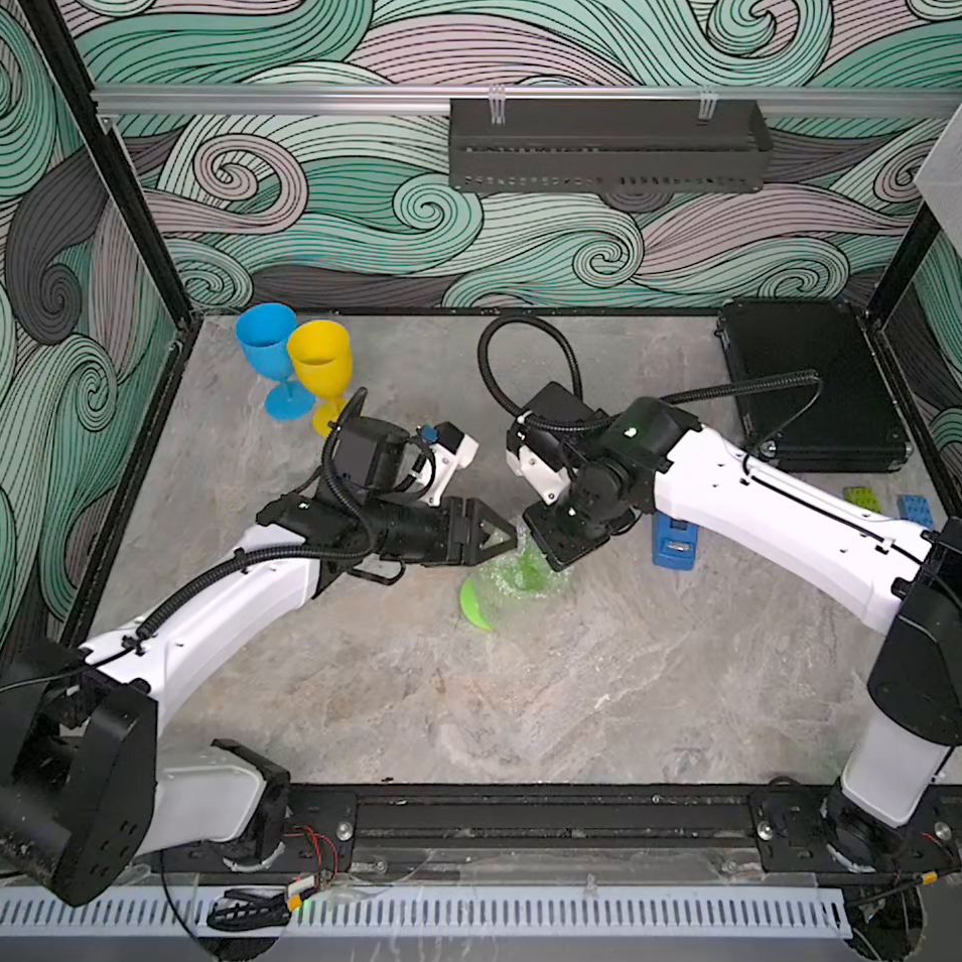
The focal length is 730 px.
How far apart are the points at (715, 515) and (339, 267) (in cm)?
86.0
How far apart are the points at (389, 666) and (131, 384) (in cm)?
60.6
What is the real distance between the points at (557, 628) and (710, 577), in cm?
20.9
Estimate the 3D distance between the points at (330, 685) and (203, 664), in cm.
40.1
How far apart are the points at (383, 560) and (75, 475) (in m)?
0.521
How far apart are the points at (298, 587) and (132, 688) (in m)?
0.161
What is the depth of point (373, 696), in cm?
83.9
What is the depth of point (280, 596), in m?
0.557
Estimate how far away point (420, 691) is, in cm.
84.5
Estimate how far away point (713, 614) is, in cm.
90.4
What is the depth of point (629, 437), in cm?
57.5
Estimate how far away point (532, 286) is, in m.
1.253
